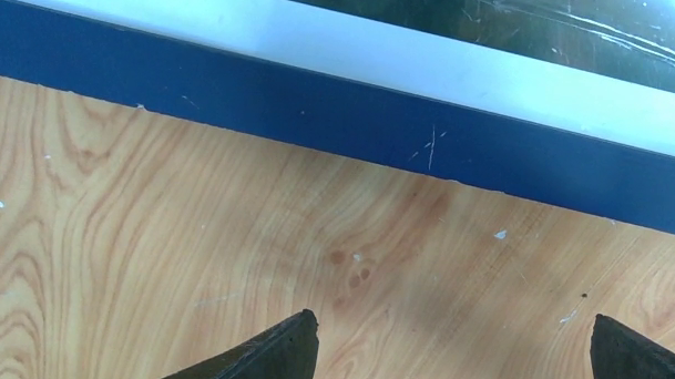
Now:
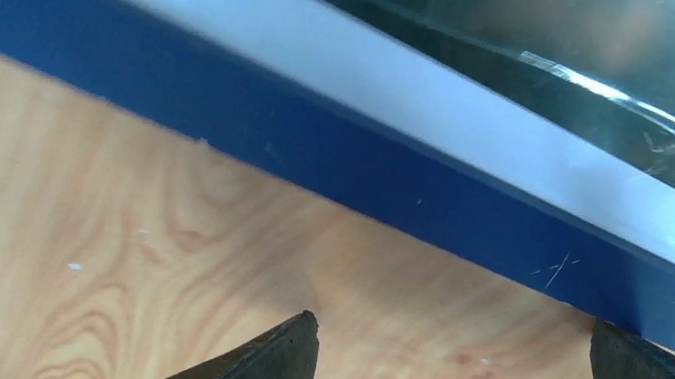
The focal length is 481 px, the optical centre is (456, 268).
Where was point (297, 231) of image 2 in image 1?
[167, 135]
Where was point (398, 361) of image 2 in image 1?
[282, 270]
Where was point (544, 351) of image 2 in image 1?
[407, 237]
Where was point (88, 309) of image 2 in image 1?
[15, 251]
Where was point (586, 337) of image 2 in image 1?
[440, 213]
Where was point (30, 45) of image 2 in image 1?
out of view
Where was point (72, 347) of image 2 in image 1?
[8, 296]
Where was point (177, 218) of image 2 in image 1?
[73, 139]
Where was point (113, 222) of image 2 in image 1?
[24, 151]
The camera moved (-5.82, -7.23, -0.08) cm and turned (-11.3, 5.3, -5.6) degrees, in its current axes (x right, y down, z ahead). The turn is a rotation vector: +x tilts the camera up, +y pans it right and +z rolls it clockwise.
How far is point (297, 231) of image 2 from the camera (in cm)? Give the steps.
In image 1: (167, 135)
Lens distortion: small
Corrected for the turn = (167, 135) rotated by (11.3, -5.3, 5.6) degrees = (95, -23)
Disparity in y = -23 - 231 = -254 px
Pixels from centre = -23 - 268 = -291 px
Depth = (focal length × move down - pixels from centre × move ahead) / disparity = (481 × (-7.23) - (-291) × (-0.08)) / (-254) = (-3477.63 - 23.28) / (-254) = -3500.91 / (-254) = 13.8 cm
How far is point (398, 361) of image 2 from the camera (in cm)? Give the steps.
In image 1: (282, 270)
Lens distortion: small
Corrected for the turn = (282, 270) rotated by (11.3, -5.3, 5.6) degrees = (230, 152)
Disparity in y = 152 - 361 = -209 px
Pixels from centre = 152 - 268 = -116 px
Depth = (focal length × move down - pixels from centre × move ahead) / disparity = (481 × (-7.23) - (-116) × (-0.08)) / (-209) = (-3477.63 - 9.28) / (-209) = -3486.91 / (-209) = 16.7 cm
